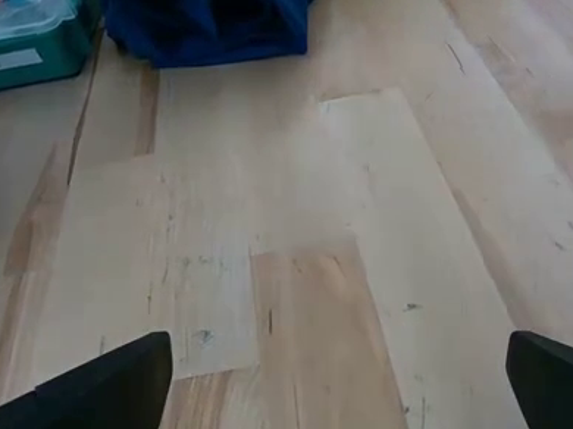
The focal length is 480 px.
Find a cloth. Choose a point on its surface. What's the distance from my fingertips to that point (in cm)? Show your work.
Where the fingertips would meet: pixel (343, 349), depth ~ 11.0 cm
Cloth: pixel (175, 31), depth ~ 27.9 cm
Ahead = object depth - fingertip depth = 27.9 - 11.0 = 16.9 cm
Right of the fingertips ~ -8.3 cm
Down from the fingertips ~ -15.7 cm
Straight-line distance = sqrt(ahead**2 + right**2 + down**2) = sqrt(16.9**2 + (-8.3)**2 + (-15.7)**2) = 24.5 cm
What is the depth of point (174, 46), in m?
0.28
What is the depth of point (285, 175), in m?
0.22
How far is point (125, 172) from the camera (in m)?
0.24
